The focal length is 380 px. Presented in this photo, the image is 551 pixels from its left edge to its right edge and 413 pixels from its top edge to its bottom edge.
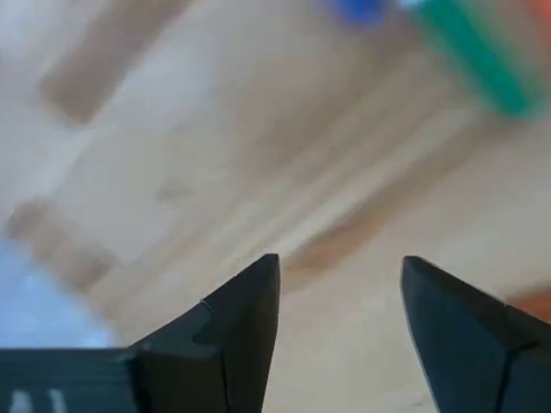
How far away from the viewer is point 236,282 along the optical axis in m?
0.09

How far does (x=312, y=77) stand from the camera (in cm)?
12.1

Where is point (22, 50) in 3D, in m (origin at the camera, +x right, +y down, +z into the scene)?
(-0.084, -0.052, 0.135)

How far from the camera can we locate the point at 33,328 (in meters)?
0.19

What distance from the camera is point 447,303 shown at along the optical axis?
0.247ft

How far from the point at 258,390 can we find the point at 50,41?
0.419 ft

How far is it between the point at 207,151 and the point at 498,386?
0.370 ft

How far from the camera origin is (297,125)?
5.08 inches

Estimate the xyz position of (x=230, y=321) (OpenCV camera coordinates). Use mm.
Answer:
(-8, 20, 66)

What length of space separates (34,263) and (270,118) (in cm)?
12.7

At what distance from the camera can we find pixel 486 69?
11.0 centimetres

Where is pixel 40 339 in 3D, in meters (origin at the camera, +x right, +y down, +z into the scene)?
(-0.116, 0.066, 0.197)

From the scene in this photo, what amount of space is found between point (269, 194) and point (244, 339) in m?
0.08

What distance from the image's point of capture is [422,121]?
12.1cm

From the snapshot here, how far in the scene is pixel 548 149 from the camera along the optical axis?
0.12 metres

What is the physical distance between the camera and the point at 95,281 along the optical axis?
175mm

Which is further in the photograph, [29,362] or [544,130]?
[544,130]

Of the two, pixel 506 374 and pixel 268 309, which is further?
pixel 268 309

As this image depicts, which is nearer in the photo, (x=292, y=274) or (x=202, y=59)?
(x=202, y=59)

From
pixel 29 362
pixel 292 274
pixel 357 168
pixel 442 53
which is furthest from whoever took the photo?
pixel 292 274

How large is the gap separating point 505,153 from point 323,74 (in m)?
0.07

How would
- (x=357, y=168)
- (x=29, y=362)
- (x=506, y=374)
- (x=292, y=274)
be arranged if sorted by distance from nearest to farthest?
(x=29, y=362) < (x=506, y=374) < (x=357, y=168) < (x=292, y=274)

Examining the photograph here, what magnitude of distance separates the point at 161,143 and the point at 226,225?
0.04 metres
